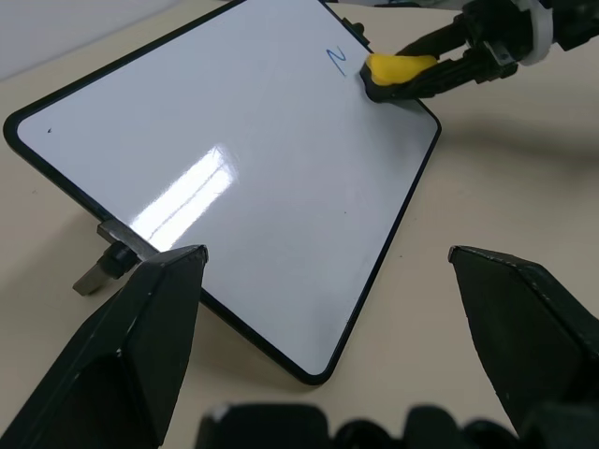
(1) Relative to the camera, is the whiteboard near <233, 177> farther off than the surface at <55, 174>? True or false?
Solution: true
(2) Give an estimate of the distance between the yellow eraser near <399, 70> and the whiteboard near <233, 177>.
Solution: 18.2 cm
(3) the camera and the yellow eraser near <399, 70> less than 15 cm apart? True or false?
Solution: false
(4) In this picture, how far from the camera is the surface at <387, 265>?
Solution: 25.1 cm
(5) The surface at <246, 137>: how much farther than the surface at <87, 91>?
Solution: 4.2 cm
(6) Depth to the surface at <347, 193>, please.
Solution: 25.8 cm
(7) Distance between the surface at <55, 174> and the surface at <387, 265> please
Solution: 19.8 cm
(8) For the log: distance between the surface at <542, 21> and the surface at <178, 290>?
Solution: 31.7 cm
